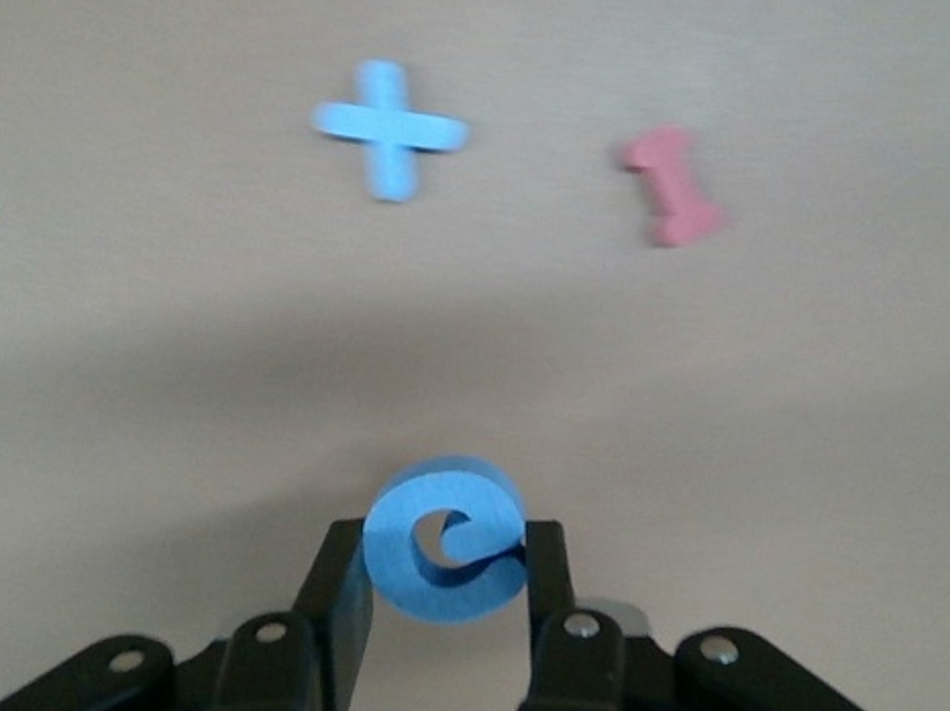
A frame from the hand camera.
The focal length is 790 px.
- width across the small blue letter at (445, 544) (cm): 3.1
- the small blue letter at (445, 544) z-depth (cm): 15.2
